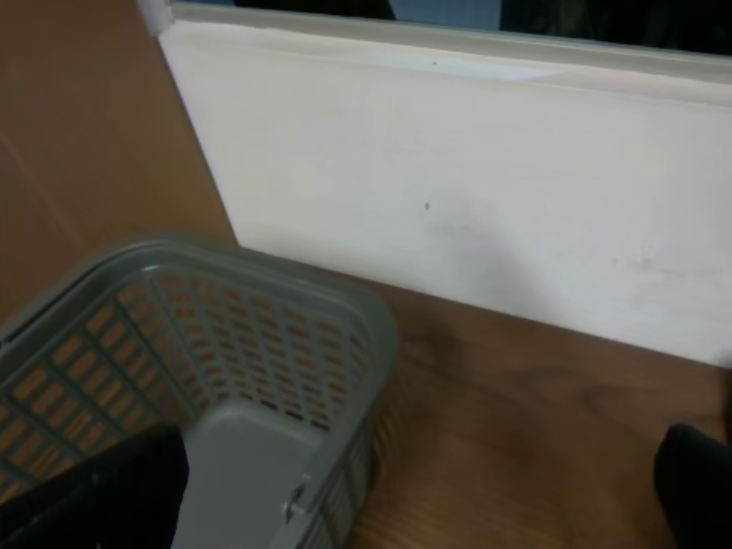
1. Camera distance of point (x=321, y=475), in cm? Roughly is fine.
About 31 cm.
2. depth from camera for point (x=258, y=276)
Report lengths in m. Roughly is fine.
About 0.45 m.
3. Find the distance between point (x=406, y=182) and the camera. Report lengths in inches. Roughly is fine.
About 25 in.
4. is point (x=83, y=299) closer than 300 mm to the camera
No.
